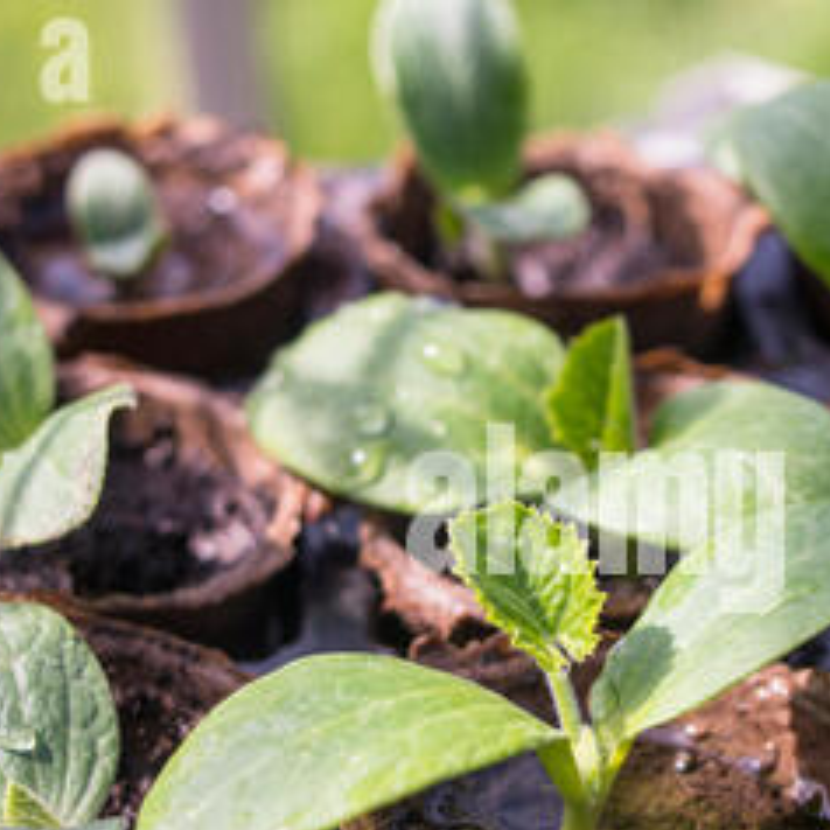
1. How far would I have to move to get from the young leaf at [316, 761] to the small sprout at [548, 618] in a straight line?
1.7 inches
2. the young leaf at [316, 761] or the spot at [271, 558] nearer to camera
The young leaf at [316, 761]
3. The spot at [656, 684] and the spot at [695, 313]: which one is nearer to the camera?
The spot at [656, 684]
4. Is the small sprout at [548, 618] nearer than 10 inches to the camera or not? True or false?
False
